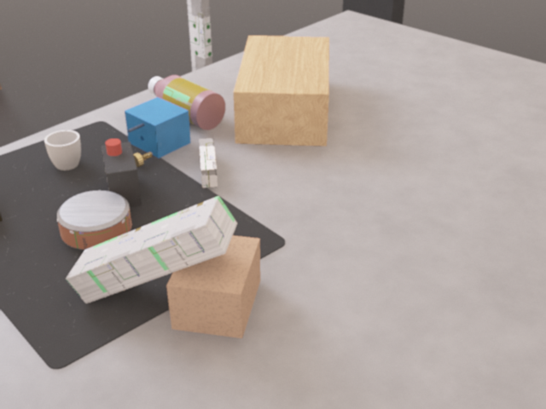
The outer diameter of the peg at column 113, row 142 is 1.9 cm.
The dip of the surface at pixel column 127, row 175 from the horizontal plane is 89°.
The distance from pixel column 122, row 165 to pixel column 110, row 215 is 8.3 cm.
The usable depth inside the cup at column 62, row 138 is 3.4 cm.
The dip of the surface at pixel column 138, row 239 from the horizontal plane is 30°.
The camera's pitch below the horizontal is 34°.
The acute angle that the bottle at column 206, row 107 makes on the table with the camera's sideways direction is 45°.
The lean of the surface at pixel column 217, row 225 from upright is 30°.
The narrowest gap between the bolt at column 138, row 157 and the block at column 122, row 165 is 1.9 cm.
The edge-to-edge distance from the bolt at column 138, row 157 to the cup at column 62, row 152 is 7.1 cm.
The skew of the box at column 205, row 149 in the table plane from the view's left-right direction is 83°.
